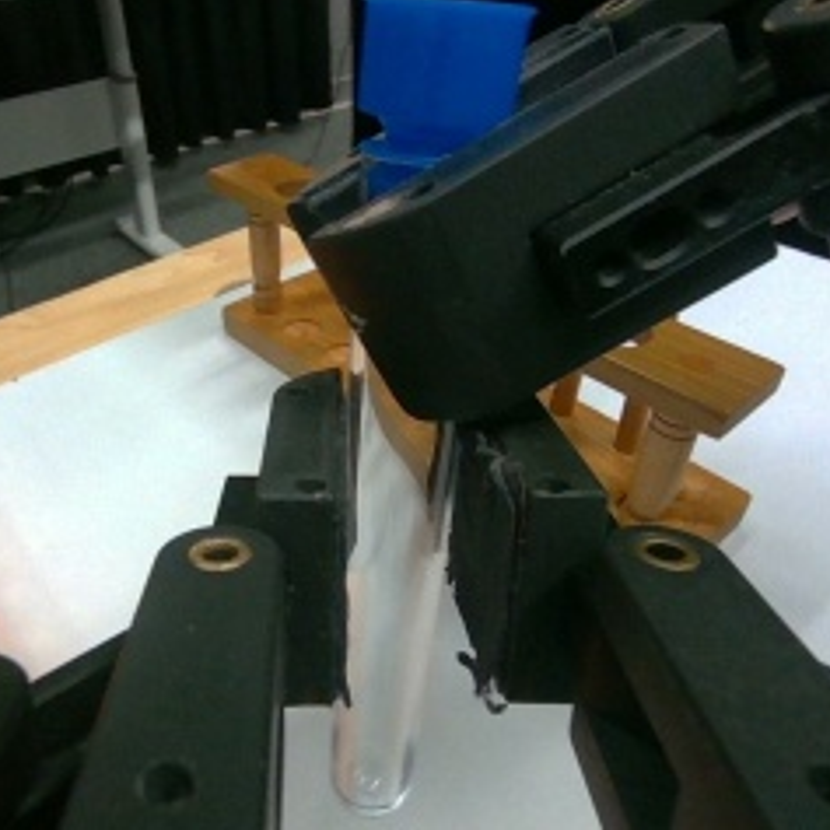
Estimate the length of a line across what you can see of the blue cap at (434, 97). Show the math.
Physical span ≈ 1.5 cm
Opposite edges: (360, 93), (517, 102)
Span in pixels = √((517 − 360)² + (102 − 93)²) = 157 px
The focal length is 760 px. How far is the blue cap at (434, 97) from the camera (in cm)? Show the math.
Distance = focal length × physical span / span in pixels = 760 × 1.5 / 157 = 7.3 cm
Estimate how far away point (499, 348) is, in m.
0.075
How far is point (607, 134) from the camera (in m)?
0.067
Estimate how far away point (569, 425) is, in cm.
30.5
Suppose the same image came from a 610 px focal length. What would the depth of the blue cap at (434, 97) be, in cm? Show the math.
Distance = focal length × physical span / span in pixels = 610 × 1.5 / 157 = 5.8 cm
